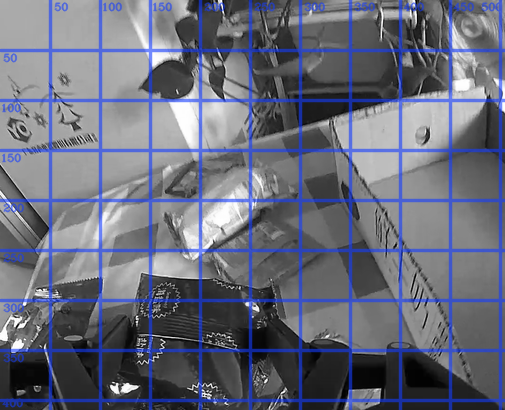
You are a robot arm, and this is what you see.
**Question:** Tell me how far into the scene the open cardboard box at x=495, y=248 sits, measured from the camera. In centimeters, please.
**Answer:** 24.3cm

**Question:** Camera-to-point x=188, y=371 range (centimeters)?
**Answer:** 11.3cm

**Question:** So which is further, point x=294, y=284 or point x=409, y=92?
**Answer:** Point x=409, y=92

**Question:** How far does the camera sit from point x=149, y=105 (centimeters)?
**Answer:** 43.1cm

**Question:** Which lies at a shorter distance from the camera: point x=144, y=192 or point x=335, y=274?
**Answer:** Point x=335, y=274

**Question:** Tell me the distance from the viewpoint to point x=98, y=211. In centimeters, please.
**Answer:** 44.9cm

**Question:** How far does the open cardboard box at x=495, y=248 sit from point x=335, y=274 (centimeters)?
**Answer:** 14.3cm

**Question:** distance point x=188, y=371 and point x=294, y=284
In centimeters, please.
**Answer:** 17.7cm

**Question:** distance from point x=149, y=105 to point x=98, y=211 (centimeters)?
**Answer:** 15.7cm

